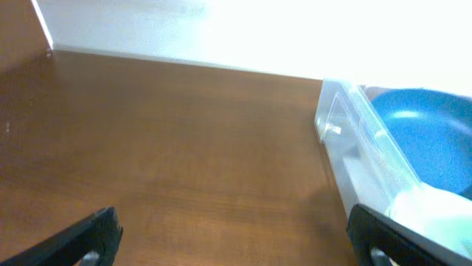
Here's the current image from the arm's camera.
> lateral delta fingertips to the blue dish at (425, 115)
Right 306 mm.
> I'd like the distance from the camera to the blue dish.
Approximately 386 mm.
